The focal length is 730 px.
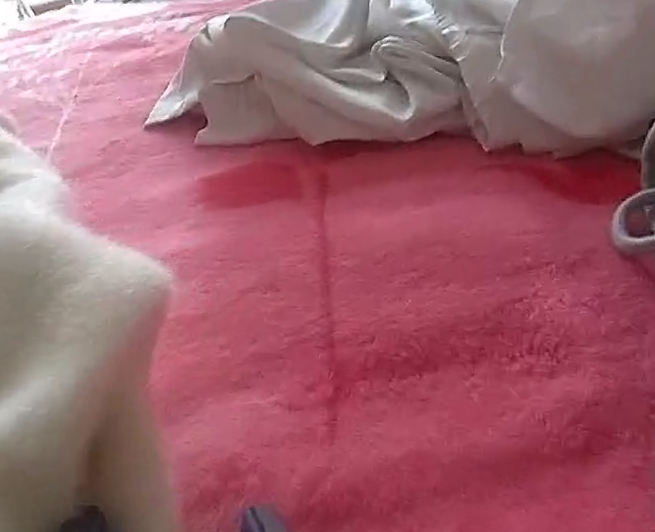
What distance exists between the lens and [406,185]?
28.2cm

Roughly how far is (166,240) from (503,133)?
14.8 cm

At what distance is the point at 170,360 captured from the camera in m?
0.212

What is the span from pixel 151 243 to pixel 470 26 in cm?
19.2

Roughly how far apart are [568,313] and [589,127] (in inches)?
4.34

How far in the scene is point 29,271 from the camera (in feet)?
0.457

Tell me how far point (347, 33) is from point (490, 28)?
7.1 cm

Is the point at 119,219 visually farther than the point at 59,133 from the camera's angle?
No

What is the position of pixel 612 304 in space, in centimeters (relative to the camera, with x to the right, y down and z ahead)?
(9.0, 1.0, 21.6)

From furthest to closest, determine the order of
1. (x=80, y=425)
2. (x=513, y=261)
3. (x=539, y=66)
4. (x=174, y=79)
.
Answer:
(x=174, y=79) > (x=539, y=66) > (x=513, y=261) > (x=80, y=425)

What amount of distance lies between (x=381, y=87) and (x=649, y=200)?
0.143 metres

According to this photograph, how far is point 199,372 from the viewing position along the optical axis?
0.206 m

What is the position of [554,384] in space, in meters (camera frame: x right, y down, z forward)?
(0.063, 0.031, 0.191)

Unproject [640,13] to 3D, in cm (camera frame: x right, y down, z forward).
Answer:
(13.6, -10.9, 27.8)

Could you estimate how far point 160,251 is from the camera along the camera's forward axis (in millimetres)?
262

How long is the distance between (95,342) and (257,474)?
0.215ft

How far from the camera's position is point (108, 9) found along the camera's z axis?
1.879 ft

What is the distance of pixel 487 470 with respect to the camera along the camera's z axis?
0.554 feet

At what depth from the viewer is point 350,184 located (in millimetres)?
288

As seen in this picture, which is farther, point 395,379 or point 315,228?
point 315,228

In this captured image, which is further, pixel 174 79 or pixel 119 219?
pixel 174 79

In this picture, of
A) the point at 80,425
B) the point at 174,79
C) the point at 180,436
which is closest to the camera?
the point at 80,425

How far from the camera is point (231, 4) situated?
1.696 feet
